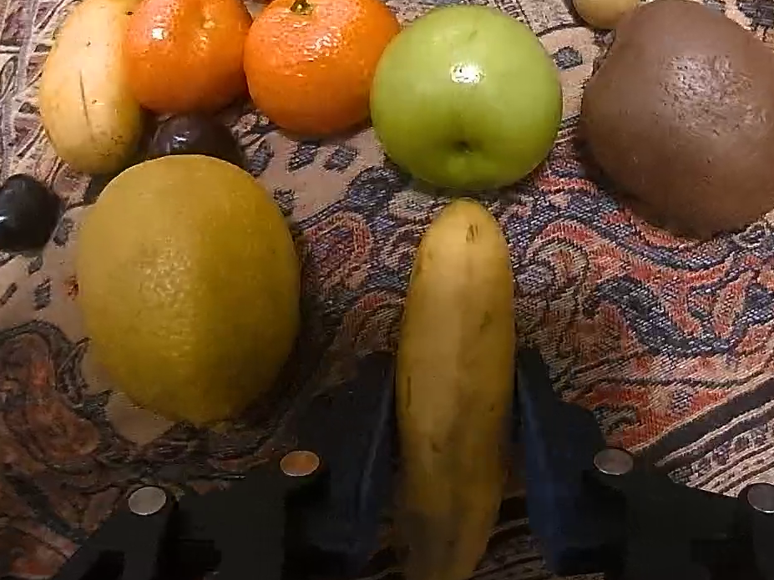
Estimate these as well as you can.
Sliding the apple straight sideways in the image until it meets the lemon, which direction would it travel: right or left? left
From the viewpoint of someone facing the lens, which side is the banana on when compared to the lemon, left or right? left
